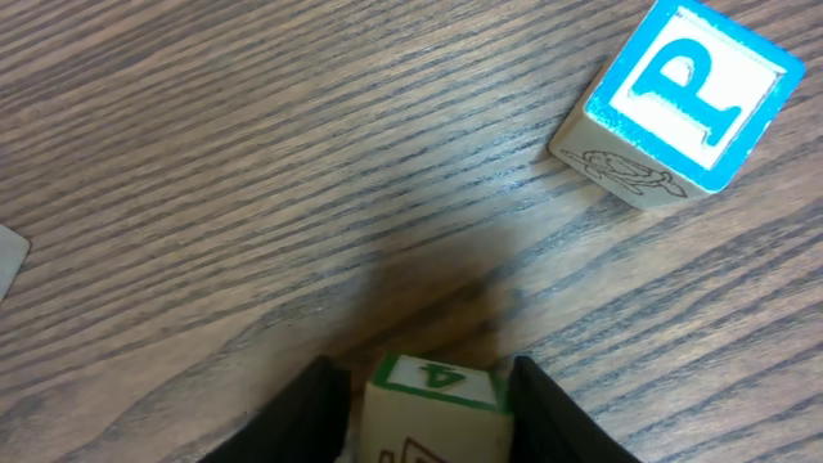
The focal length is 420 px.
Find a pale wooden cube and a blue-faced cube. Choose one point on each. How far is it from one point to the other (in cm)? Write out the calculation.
Pale wooden cube: pixel (435, 405), depth ≈ 7.9 cm
Blue-faced cube: pixel (675, 109), depth ≈ 7.7 cm
Offset across the image ≈ 7.1 cm
Depth offset = 7.9 - 7.7 = 0.2 cm
Total distance = √(offset across the image² + depth offset²) = √(7.1² + 0.2²) = 7.1 cm
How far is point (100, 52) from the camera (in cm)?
12.4
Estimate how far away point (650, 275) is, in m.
0.10
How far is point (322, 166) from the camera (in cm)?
11.5
